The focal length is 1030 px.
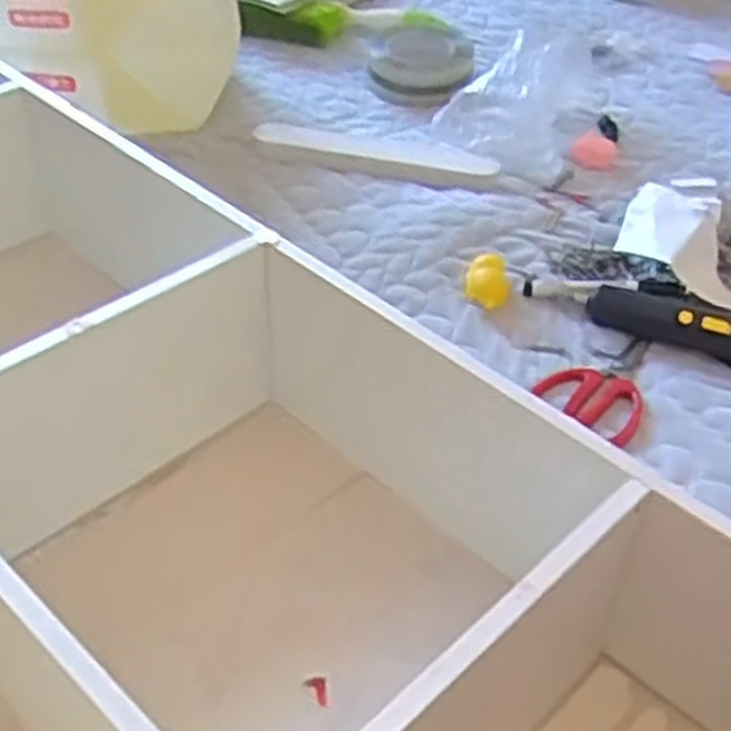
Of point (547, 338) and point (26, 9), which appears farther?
point (26, 9)

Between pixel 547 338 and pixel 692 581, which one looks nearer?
pixel 692 581

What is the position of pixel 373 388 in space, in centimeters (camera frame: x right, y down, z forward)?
(0.6, 1.6, 74.7)

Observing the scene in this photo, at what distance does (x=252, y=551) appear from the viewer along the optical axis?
2.260 ft

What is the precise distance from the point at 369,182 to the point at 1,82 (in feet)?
1.109

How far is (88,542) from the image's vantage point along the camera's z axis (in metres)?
0.682

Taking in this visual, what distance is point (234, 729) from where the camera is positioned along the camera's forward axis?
0.592 m

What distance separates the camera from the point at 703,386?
80.4 cm

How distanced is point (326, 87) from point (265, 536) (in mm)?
624

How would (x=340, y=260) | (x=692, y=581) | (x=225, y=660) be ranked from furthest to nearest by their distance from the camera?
(x=340, y=260) > (x=225, y=660) > (x=692, y=581)

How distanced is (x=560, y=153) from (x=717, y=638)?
609mm

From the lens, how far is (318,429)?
768mm

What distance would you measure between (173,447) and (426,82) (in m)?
0.575

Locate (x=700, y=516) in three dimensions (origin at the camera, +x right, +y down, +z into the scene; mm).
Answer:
(169, 76, 517)

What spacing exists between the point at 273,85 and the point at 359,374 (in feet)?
1.726

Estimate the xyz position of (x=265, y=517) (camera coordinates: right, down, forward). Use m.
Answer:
(-0.066, 0.102, 0.706)

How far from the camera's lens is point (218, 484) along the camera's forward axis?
2.377ft

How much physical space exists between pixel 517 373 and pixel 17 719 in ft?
1.437

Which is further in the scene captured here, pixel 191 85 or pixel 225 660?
pixel 191 85

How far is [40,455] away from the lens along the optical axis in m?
0.727

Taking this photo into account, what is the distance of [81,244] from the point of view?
896mm

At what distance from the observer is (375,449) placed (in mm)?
760

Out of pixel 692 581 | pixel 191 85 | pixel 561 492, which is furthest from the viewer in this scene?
pixel 191 85
